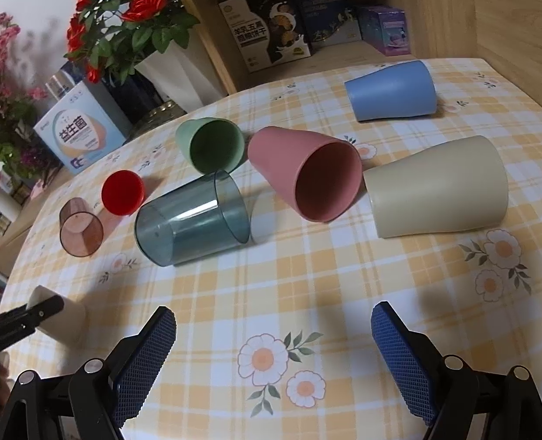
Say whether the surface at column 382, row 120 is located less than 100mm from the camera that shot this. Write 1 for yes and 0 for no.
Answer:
0
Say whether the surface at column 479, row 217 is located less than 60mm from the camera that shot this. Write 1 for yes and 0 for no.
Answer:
0
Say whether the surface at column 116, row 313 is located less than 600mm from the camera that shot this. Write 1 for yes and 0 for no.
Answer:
1
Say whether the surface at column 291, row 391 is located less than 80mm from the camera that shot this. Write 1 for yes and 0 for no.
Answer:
0
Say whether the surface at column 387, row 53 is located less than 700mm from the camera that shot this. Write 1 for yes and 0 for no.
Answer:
1
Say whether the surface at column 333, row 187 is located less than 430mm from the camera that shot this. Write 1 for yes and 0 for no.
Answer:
1
